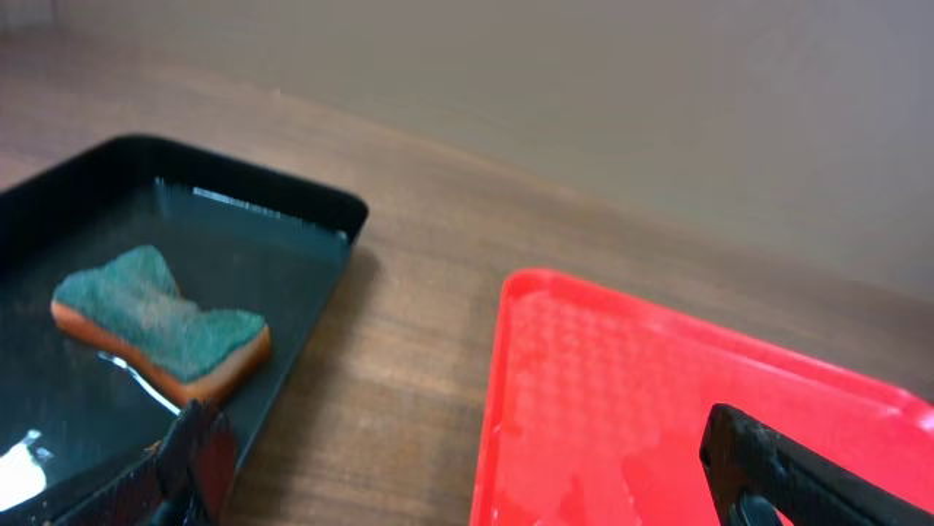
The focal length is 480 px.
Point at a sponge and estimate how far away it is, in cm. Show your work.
Pixel: (196, 349)
Edges: (82, 272), (245, 377)
Span in pixels = sqrt((245 - 82)^2 + (377 - 272)^2) = 194 px
Physical span: about 9.7 cm
Depth = focal length * physical span / span in pixels = 480 * 9.7 / 194 = 24.0 cm
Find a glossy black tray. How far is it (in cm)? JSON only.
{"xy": [251, 228], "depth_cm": 34.7}
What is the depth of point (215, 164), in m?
0.350
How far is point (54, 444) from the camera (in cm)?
20.0
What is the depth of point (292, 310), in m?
0.296
